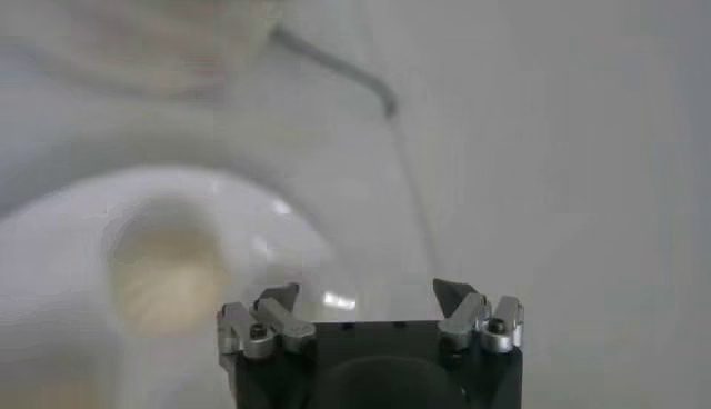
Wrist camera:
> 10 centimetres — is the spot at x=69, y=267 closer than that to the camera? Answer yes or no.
No
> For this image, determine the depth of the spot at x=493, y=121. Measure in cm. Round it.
46
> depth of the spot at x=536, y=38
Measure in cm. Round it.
42
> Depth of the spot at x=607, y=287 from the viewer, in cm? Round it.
37
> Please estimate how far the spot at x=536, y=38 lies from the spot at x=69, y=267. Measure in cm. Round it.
49
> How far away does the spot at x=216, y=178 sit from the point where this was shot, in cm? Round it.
32
